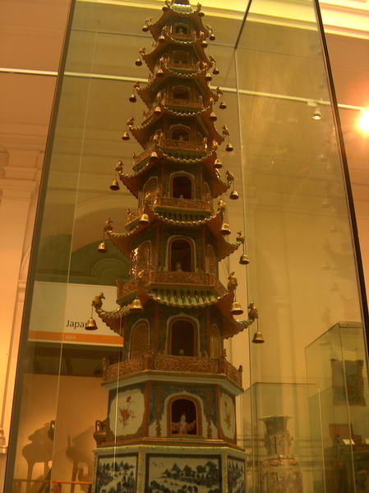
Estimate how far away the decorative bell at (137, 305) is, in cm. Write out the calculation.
Endpoints: (136, 298), (136, 311)
Actual span ≈ 4.2 cm
Span in pixels = 311 - 298 = 13 px
Focal length ≈ 530 px
Depth = focal length * actual span / span in pixels = 530 * 4.2 / 13 = 171.2 cm
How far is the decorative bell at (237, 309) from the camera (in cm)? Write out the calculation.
Endpoints: (237, 301), (237, 315)
Actual span ≈ 4.4 cm
Span in pixels = 315 - 301 = 14 px
Depth = focal length * actual span / span in pixels = 530 * 4.4 / 14 = 166.6 cm
